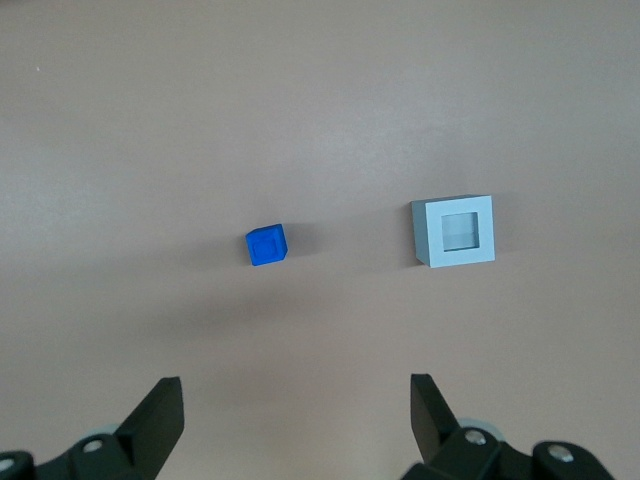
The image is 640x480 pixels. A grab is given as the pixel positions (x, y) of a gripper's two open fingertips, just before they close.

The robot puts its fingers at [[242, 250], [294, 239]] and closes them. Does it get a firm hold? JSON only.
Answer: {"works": true}

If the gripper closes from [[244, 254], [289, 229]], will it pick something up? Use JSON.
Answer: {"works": true}

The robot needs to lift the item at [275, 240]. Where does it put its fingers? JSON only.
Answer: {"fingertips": [[245, 249], [290, 239]]}

